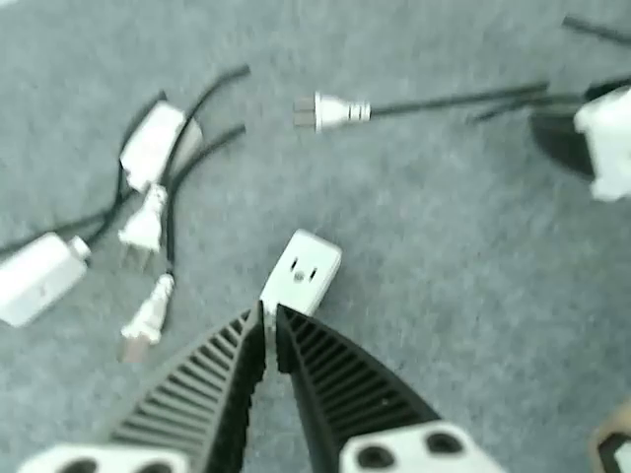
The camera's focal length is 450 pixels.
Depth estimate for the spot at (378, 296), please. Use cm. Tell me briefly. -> Roughly 26.1 centimeters from the viewpoint.
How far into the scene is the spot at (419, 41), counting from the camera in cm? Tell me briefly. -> About 30.7 centimeters from the camera.
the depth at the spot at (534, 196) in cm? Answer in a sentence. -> That's 28.1 centimeters.
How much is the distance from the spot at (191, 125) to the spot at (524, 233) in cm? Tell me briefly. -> Straight line: 21.4 centimeters.
